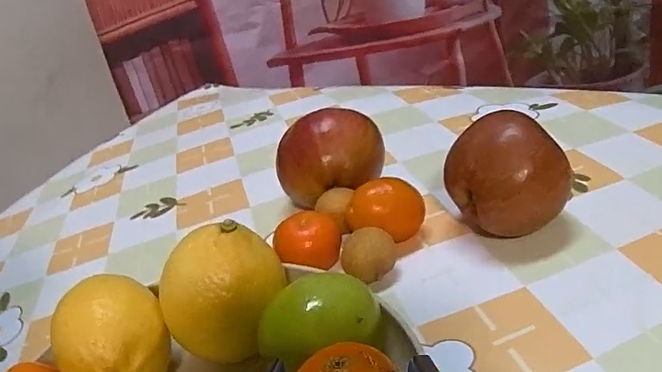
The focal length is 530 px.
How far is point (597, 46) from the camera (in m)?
1.128
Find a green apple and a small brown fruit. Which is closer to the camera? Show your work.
Green apple: pixel (321, 310), depth ≈ 20.0 cm
Small brown fruit: pixel (368, 255), depth ≈ 27.9 cm
Compare the depths: 20.0 < 27.9
Answer: green apple
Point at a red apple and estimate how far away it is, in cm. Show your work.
Location: (333, 146)
Opposite edges: (277, 175), (377, 129)
Apparent size = √((377 − 277)² + (175 − 129)²) = 110 px
Physical size ≈ 7.4 cm
Distance from the camera = focal length × physical size / apparent size = 530 × 7.4 / 110 = 35.7 cm
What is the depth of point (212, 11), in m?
0.926
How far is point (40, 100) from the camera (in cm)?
124.5
